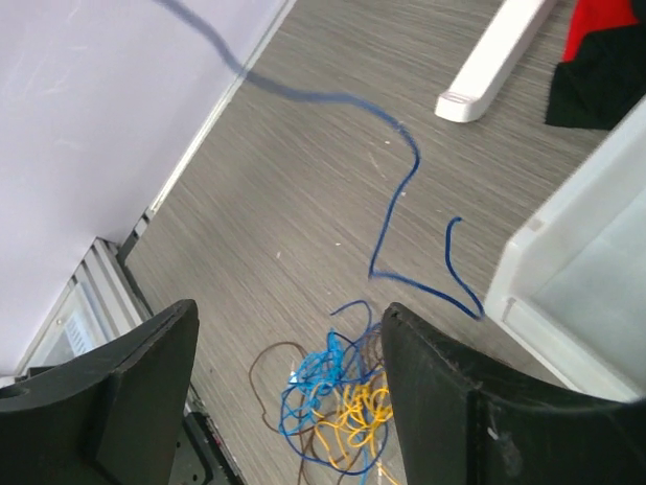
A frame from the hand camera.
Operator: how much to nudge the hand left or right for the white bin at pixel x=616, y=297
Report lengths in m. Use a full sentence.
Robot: The horizontal offset in the image from the tool tip to the white bin at pixel x=616, y=297 is 0.200 m right.
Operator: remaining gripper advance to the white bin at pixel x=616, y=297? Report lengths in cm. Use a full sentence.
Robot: Counting only the direction the gripper points, the white bin at pixel x=616, y=297 is ahead of the jaw tips by 7.4 cm.
